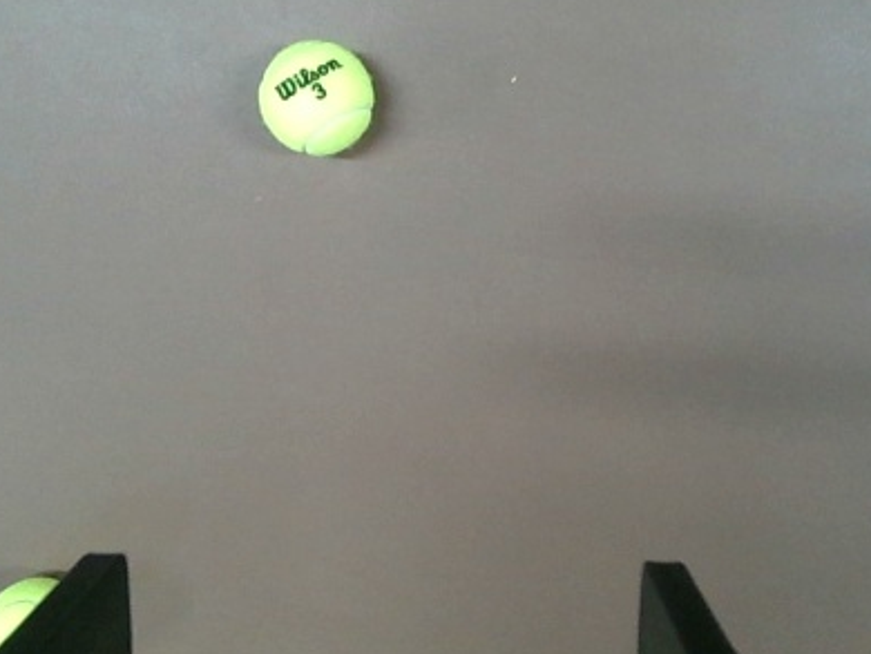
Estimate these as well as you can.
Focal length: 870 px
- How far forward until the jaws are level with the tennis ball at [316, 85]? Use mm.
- roughly 350 millimeters
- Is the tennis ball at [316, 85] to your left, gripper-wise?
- yep
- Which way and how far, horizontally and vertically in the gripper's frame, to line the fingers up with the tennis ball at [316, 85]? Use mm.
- left 62 millimeters, up 147 millimeters
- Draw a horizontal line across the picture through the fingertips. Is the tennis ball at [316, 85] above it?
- yep
